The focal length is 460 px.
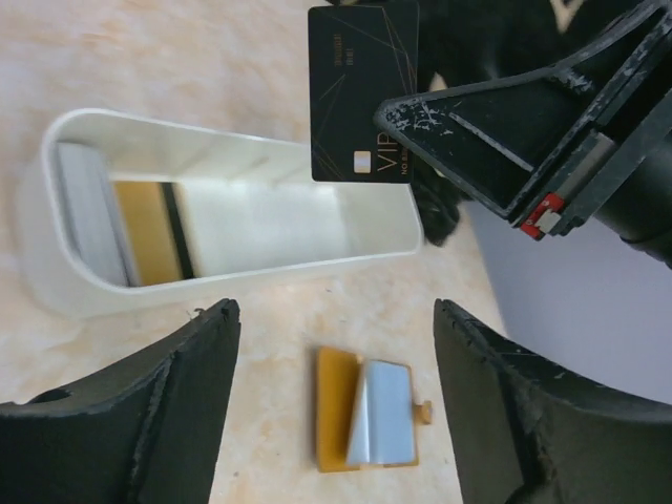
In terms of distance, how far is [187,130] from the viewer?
0.285 metres

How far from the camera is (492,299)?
737 millimetres

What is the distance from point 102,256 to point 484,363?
21.8 cm

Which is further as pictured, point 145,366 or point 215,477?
point 215,477

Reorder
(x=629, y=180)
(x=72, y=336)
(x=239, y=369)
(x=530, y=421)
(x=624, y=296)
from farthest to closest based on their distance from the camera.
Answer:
(x=624, y=296)
(x=239, y=369)
(x=72, y=336)
(x=629, y=180)
(x=530, y=421)

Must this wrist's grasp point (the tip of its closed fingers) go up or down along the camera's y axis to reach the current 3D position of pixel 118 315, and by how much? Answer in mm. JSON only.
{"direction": "down", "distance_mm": 22}

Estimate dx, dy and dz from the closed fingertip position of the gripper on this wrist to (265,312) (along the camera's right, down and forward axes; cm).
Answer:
(-6.0, 3.2, 23.8)

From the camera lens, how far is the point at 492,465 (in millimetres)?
91

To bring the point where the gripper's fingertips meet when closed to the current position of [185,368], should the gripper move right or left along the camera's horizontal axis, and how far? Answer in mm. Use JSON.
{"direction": "left", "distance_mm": 32}

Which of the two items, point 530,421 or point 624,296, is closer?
point 530,421

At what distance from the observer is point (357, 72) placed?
0.737 ft

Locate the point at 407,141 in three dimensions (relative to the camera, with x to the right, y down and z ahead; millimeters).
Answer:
(35, -54, 220)

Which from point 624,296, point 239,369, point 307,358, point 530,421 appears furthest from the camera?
point 624,296

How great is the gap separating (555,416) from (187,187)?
1.120 feet

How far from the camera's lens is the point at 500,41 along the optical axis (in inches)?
19.97

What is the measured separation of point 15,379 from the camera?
0.806 ft

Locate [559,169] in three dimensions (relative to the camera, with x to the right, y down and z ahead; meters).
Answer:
(0.093, -0.034, 0.188)

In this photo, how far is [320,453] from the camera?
0.368m

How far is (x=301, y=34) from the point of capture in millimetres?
560

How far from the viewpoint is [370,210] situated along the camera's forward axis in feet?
1.625

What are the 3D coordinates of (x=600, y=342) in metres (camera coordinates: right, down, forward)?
(0.428, 0.147, 0.731)

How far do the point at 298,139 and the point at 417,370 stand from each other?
29.5 centimetres

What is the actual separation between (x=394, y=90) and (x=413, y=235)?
9.73 inches

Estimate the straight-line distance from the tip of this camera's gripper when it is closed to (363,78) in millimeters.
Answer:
131

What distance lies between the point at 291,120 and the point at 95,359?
1.033 ft

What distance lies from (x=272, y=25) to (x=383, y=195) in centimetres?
23.9

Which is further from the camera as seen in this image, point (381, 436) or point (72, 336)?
point (381, 436)
